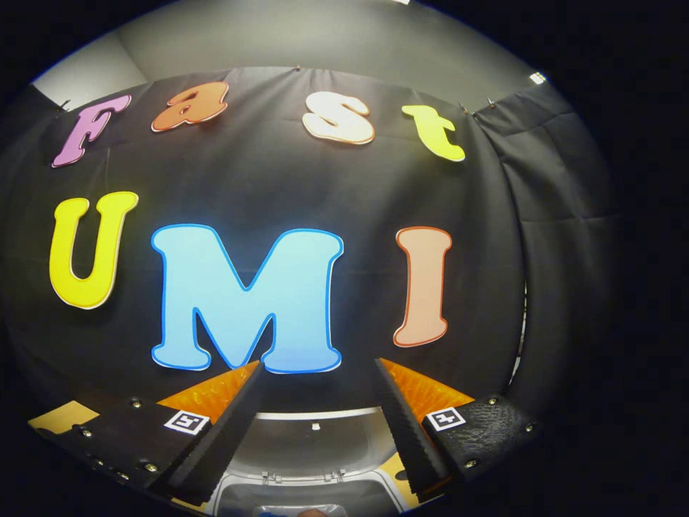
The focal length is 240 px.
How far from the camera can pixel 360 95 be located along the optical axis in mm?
510

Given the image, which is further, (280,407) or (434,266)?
(434,266)

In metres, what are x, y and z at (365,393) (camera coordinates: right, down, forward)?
(0.051, 0.311, 0.393)

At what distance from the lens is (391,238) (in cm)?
45.4

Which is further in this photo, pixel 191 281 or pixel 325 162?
pixel 325 162

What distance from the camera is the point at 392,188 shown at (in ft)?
1.552

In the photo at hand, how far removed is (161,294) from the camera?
301 mm

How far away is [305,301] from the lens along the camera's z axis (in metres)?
0.380

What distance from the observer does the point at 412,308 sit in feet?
1.471

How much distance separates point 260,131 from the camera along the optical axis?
405mm

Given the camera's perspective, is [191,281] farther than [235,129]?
No

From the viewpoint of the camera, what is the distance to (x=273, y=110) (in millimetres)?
422

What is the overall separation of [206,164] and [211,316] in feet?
1.096

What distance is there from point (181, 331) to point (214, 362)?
0.283 feet

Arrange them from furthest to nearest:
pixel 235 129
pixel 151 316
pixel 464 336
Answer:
pixel 464 336, pixel 235 129, pixel 151 316

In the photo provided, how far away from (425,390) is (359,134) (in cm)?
56.3

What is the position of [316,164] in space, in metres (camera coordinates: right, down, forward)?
(-0.053, -0.218, 0.430)

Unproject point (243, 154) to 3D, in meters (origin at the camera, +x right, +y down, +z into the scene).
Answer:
(-0.198, -0.244, 0.387)

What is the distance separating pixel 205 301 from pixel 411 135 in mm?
659

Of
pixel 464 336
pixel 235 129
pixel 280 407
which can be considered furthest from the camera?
pixel 464 336

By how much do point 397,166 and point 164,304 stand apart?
584mm

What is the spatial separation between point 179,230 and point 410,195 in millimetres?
482

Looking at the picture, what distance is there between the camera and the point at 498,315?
51.9 cm
